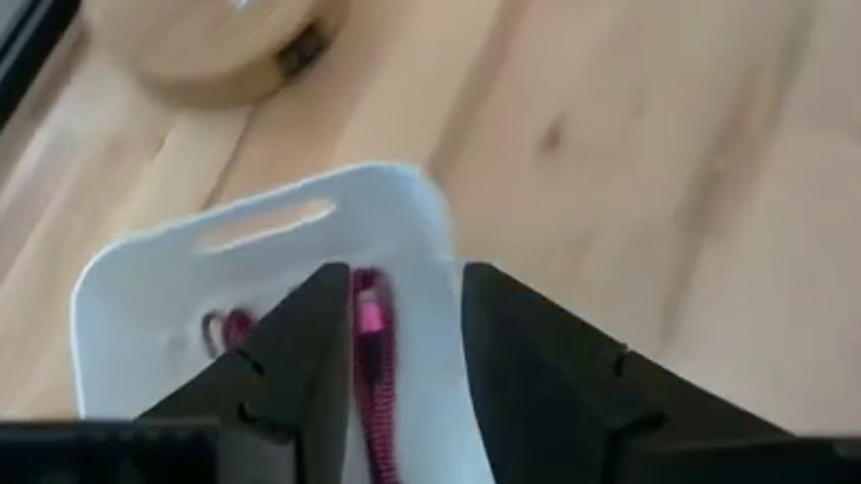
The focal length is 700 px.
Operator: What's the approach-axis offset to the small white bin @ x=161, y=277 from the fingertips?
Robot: approx. 14.5 cm
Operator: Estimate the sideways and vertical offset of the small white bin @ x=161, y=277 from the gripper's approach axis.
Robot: left by 8.2 cm, then down by 7.8 cm
